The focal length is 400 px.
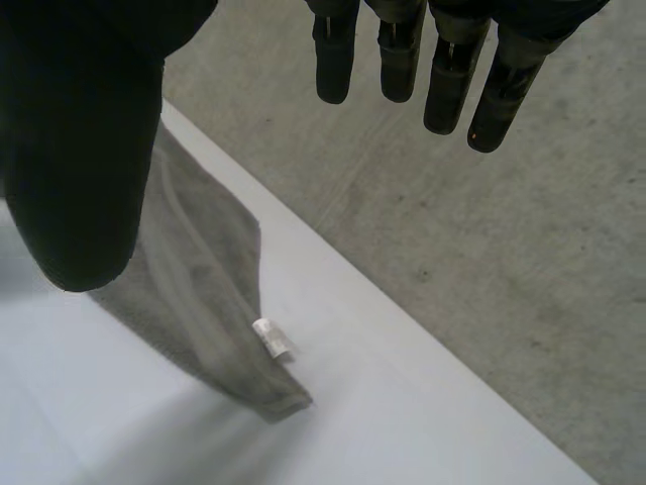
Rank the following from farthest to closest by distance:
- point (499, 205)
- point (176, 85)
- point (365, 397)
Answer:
point (176, 85) → point (499, 205) → point (365, 397)

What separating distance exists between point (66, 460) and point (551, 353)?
0.634 meters

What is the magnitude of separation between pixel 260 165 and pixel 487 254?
1.496 ft

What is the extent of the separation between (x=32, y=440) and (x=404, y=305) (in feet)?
1.850

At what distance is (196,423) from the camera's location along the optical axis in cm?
31.8

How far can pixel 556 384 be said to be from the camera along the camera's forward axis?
24.13 inches

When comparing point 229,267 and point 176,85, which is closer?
point 229,267

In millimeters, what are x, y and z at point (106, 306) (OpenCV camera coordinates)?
(-193, 61, 357)

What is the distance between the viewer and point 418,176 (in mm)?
665

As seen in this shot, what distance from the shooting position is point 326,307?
1.863 ft

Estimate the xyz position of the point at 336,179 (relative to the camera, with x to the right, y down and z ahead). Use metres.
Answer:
(0.032, -0.110, 0.734)

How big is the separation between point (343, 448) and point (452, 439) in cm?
18.3

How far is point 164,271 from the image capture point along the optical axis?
42.4 centimetres

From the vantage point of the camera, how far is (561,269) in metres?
0.588

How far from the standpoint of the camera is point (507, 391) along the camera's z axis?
0.647 m

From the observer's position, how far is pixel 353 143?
70.9 cm

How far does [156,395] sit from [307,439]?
0.460 ft

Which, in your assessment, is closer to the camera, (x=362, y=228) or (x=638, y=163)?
(x=638, y=163)

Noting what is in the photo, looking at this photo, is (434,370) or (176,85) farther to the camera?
(176,85)

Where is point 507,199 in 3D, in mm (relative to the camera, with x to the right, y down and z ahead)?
(288, -61, 608)

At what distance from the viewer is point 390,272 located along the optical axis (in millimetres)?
712

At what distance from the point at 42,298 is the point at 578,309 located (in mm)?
670

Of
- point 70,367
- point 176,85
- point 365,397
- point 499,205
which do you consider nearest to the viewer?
point 70,367
